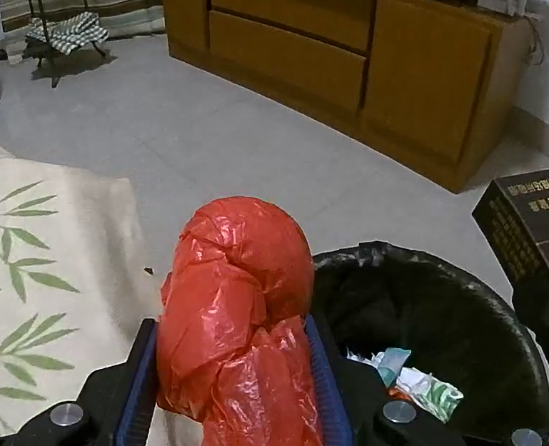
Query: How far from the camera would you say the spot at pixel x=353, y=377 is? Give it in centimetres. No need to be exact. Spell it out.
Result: Nine centimetres
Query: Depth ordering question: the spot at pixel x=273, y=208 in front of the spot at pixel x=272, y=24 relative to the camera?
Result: Yep
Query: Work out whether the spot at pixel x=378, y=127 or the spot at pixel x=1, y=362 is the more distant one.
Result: The spot at pixel x=378, y=127
